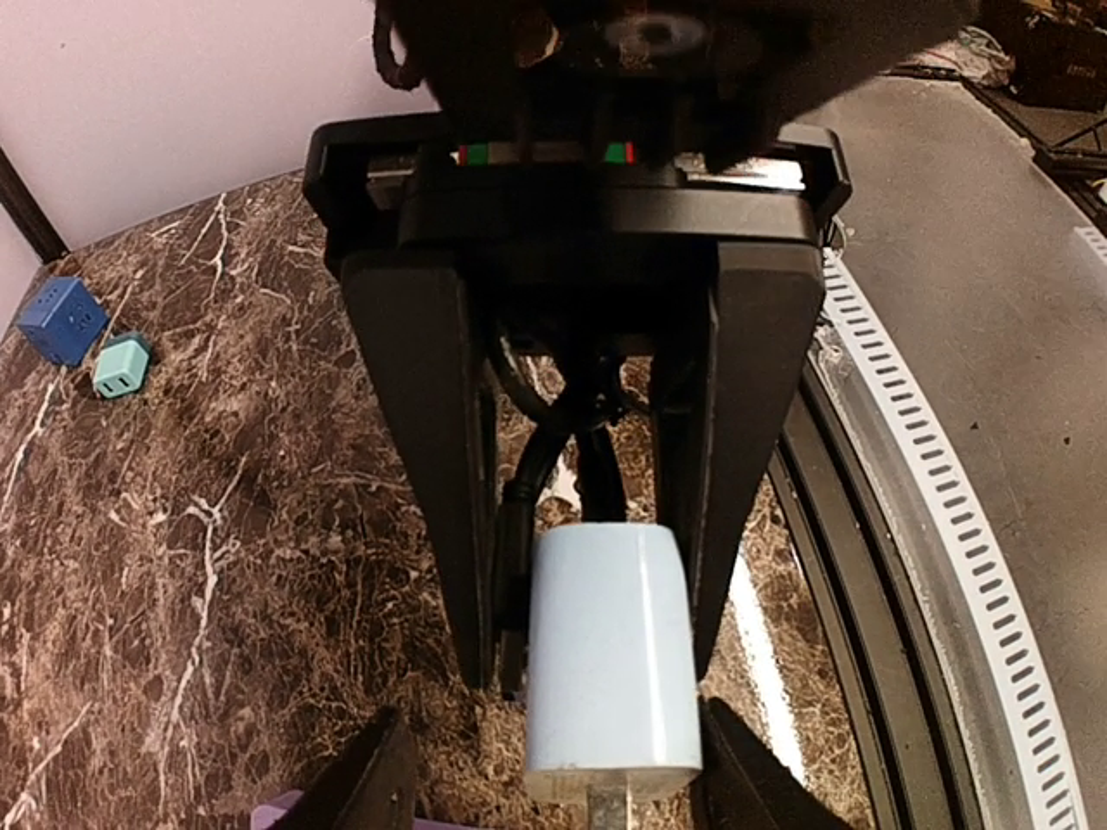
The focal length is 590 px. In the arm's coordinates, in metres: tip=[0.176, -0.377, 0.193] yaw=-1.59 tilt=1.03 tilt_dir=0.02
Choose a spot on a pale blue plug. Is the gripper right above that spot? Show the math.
Pale blue plug: at (613, 649)
Going straight down, the gripper lands at: (553, 732)
Error right in the image ~ 0.011 m
Error up in the image ~ 0.010 m
Image right, in the arm's axes = (cos(yaw), sin(yaw)) = (cos(-1.59), sin(-1.59)) = (-0.019, -1.000)
Image up, in the arm's axes = (-sin(yaw), cos(yaw)) = (1.000, -0.019)
Move = error right * image right + error up * image up = 0.011 * (-0.019, -1.000) + 0.010 * (1.000, -0.019) = (0.010, -0.011) m
Target = tip + move = (0.176, -0.377) + (0.010, -0.011) = (0.186, -0.388) m
Distance to move = sqrt(0.010**2 + (-0.011)**2) = 0.015 m
Lined up (within 0.02 m)? 0.015 < 0.02, so yes
